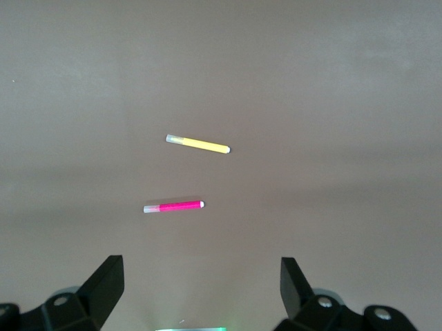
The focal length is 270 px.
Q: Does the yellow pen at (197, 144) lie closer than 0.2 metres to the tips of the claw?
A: no
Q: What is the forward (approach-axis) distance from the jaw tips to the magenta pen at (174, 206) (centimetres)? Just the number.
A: 42.5
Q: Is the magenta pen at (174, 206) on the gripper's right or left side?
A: left
